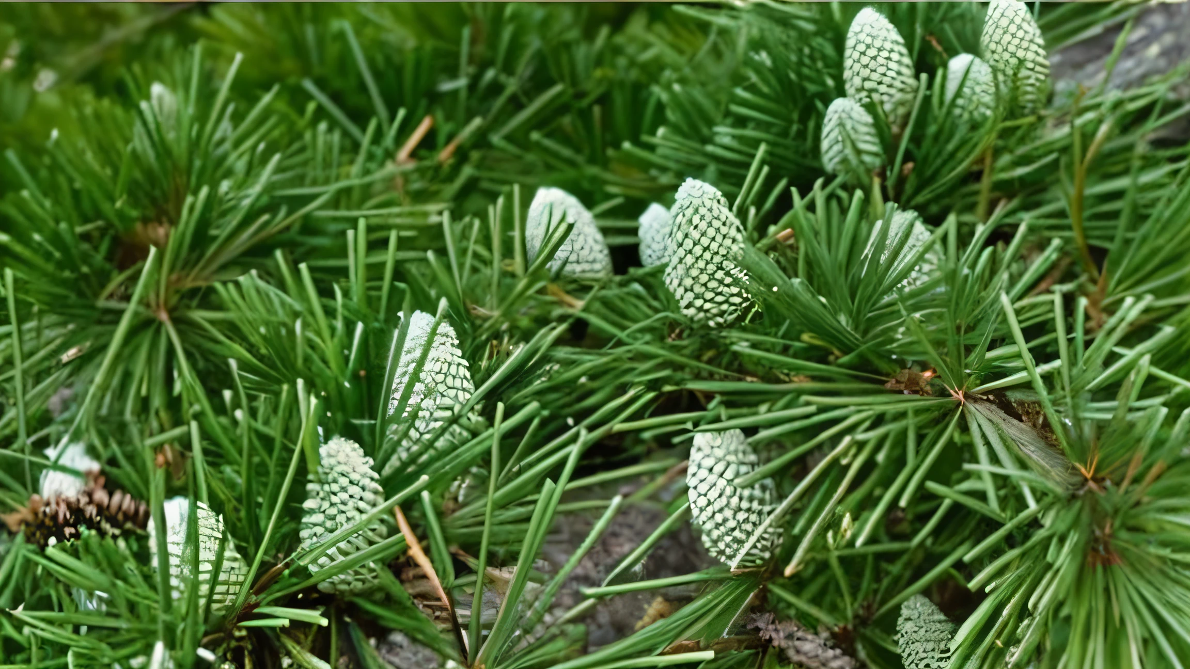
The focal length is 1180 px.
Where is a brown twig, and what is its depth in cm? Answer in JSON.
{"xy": [431, 569], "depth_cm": 34.3}
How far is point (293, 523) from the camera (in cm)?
35.1
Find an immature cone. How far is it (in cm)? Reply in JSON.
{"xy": [429, 385], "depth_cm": 36.0}
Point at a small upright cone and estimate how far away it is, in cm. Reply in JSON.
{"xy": [706, 256], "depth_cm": 36.8}
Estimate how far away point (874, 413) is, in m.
0.345
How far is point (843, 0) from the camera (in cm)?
43.0
